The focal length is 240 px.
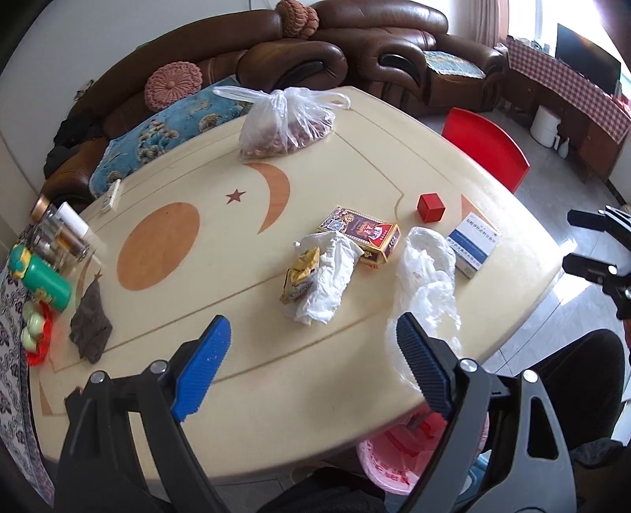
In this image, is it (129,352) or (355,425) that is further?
(129,352)

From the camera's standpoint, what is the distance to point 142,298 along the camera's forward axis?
1.027 feet

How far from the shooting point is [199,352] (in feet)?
0.269

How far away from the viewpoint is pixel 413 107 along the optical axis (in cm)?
123.6

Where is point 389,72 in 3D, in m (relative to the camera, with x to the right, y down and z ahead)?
(0.392, -0.968, 0.982)

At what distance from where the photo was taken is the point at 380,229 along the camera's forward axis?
0.295 m

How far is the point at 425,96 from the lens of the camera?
3.823ft

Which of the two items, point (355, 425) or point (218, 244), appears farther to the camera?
point (218, 244)

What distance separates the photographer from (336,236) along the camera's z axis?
265 millimetres

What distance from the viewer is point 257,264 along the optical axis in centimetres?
32.0

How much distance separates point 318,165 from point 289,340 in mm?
306

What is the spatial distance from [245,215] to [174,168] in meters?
0.321

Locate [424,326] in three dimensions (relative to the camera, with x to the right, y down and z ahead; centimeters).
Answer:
(9.4, 6.3, 18.9)

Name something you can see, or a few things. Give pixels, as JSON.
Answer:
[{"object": "green bottle", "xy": [40, 280]}]

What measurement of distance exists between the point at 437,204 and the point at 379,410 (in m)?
0.268

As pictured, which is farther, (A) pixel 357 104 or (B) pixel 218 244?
(A) pixel 357 104

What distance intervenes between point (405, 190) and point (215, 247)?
31.0 centimetres

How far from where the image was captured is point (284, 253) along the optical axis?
1.063 feet
